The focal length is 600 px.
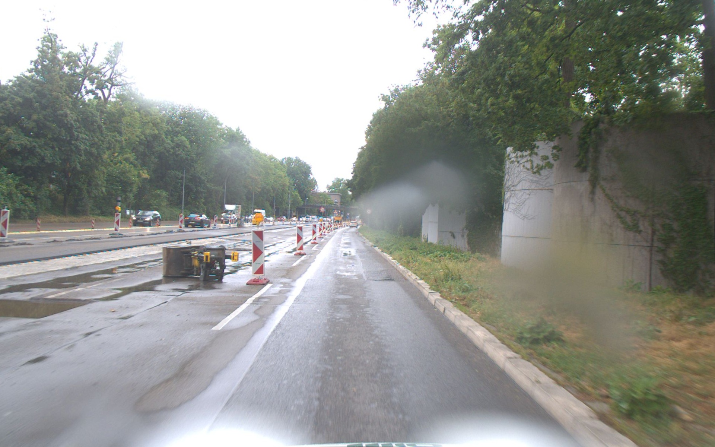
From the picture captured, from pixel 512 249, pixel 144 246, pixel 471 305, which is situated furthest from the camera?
pixel 144 246

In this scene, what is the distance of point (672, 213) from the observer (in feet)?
46.1

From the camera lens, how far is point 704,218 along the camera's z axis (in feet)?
44.9

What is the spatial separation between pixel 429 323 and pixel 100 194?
5577cm

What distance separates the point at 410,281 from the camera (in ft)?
52.0

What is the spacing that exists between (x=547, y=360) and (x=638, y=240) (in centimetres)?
926

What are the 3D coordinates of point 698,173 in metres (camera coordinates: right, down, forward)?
(7.71, -1.01, 13.83)

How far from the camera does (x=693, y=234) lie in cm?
1384

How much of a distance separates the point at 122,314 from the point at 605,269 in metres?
11.2

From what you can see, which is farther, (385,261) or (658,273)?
(385,261)

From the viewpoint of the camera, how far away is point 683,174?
1393 cm

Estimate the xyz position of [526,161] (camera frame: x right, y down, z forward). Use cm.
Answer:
(547, -188, 2024)

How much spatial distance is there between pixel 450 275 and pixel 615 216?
4333mm

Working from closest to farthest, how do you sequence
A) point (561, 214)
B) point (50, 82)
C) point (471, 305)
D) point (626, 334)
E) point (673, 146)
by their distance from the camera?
point (626, 334) < point (471, 305) < point (673, 146) < point (561, 214) < point (50, 82)

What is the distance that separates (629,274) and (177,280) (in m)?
11.0

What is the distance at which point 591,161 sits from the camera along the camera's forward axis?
1511cm

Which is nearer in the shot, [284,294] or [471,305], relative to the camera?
[471,305]

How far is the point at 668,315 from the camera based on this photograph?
29.7 ft

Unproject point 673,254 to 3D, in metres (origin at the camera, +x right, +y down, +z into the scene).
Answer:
(7.22, 0.78, 14.01)

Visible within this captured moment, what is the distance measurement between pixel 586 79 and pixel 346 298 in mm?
10173

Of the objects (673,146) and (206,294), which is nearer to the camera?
(206,294)

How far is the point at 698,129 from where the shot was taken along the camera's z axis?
13838 mm

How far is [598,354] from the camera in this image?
630 centimetres
